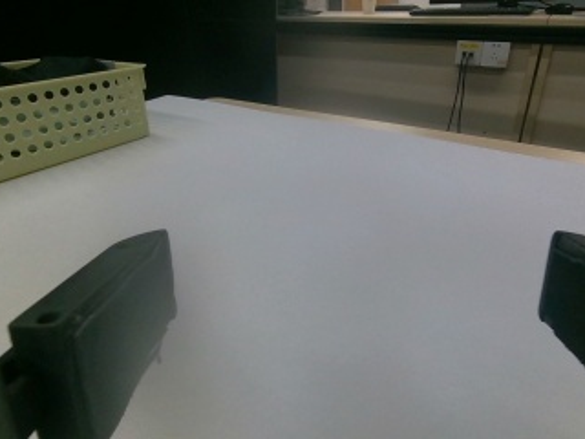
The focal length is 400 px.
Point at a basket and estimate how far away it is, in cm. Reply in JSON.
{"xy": [31, 117], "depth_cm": 37.9}
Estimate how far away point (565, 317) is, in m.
0.085
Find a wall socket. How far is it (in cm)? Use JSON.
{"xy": [479, 53], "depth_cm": 133.3}
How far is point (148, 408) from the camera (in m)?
0.165
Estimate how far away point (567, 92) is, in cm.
128.5
